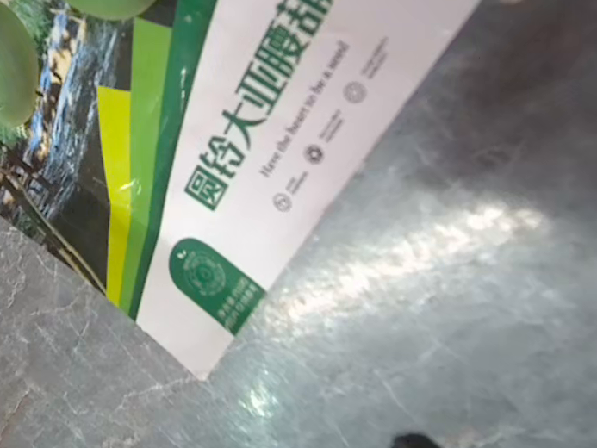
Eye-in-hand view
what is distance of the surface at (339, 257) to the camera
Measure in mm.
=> about 151mm
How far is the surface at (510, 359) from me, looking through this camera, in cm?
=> about 15.3cm
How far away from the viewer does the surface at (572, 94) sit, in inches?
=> about 4.8in
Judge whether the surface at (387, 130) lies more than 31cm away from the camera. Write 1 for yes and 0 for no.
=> 0
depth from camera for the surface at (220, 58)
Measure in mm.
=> about 132mm
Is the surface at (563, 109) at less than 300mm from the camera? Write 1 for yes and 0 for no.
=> 1
